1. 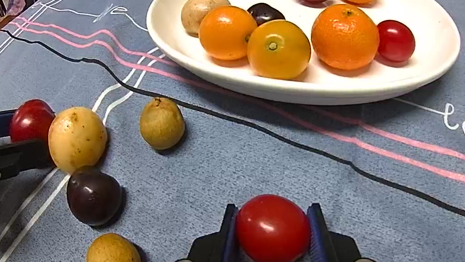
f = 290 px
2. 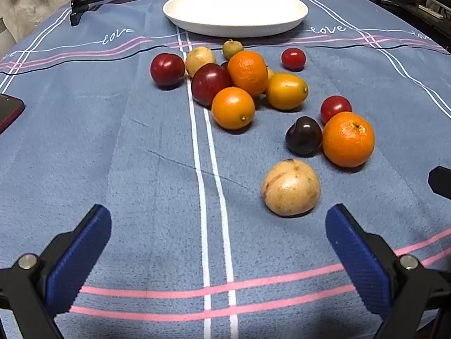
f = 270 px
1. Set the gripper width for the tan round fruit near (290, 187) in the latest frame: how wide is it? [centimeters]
3.9
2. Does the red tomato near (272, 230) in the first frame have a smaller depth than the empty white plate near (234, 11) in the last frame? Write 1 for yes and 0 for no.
1
